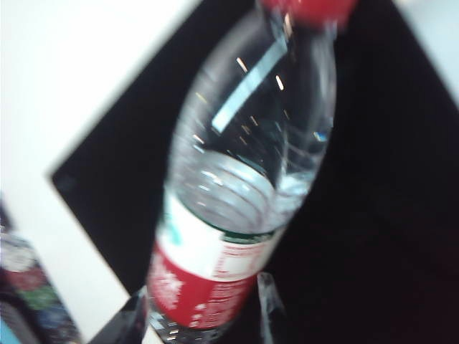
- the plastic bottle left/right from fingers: 0.016 m to the right
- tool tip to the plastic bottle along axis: 0.058 m
